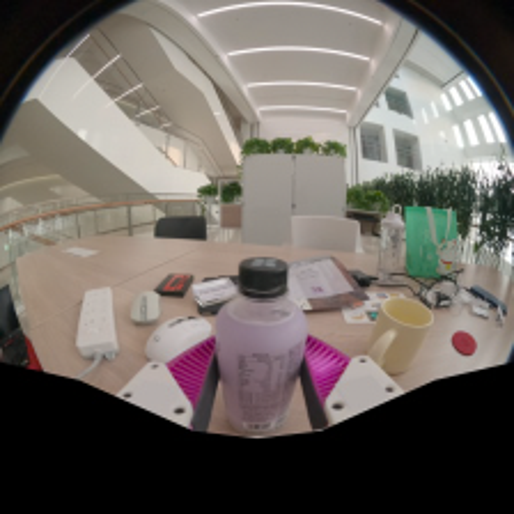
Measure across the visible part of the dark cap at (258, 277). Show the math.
Real size ~ 2.3 cm
Edges: (239, 277), (285, 277)
Apparent size = 285 - 239 = 46 px
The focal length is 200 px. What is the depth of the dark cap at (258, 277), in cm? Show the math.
Depth = focal length * real size / apparent size = 200 * 2.3 / 46 = 10.0 cm
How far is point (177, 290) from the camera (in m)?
0.428
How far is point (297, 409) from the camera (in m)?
0.165
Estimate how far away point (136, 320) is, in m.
0.292
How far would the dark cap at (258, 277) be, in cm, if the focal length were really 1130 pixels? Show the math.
Depth = focal length * real size / apparent size = 1130 * 2.3 / 46 = 56.5 cm
